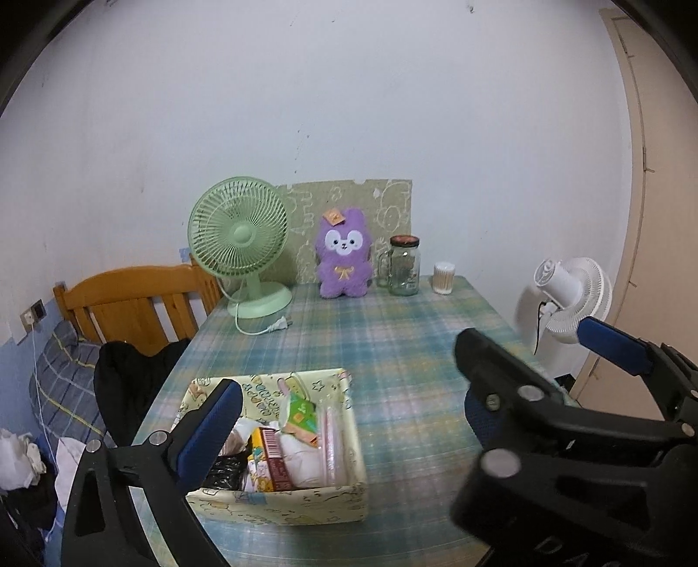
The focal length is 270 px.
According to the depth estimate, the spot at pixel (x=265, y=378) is 29 centimeters from the camera.
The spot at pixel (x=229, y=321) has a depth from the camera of 59 centimeters.
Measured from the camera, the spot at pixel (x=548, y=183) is 64 centimeters away.
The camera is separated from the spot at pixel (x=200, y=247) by 46 centimeters.
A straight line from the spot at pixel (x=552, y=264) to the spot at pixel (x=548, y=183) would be 29 centimeters long.
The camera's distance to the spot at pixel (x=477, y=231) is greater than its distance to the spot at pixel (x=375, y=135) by 14 centimeters.
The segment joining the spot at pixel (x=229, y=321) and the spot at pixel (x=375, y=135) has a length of 59 centimeters.
